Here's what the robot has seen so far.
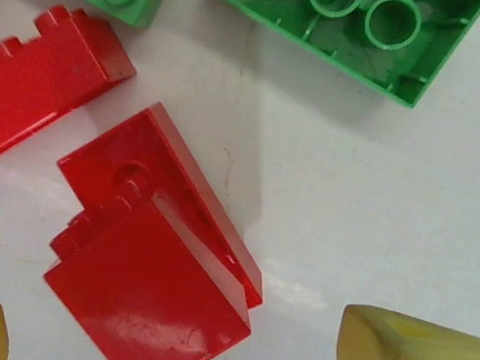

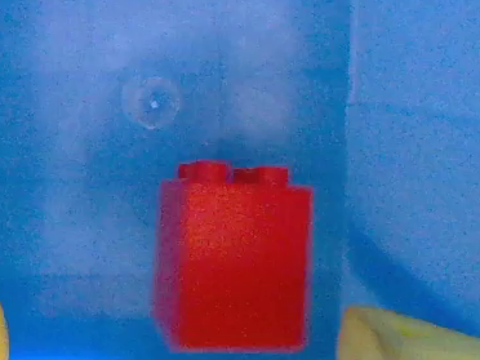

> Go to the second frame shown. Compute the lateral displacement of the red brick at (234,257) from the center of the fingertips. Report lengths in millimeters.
right: 15 mm
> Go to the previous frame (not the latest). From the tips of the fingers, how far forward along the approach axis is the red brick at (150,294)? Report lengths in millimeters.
17 mm
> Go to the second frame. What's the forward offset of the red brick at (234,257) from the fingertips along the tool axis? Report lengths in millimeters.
34 mm
